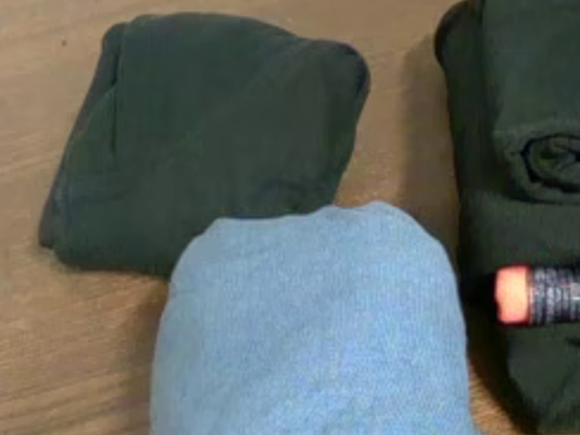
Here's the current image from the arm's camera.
Query: Does the dark cloth at (224,101) have a width larger than 0.2 m? Answer in JSON.
Result: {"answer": false}
Query: Range to the dark cloth at (224,101)? (in m) Roughly is fine. Answer in JSON.
Result: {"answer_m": 0.30}
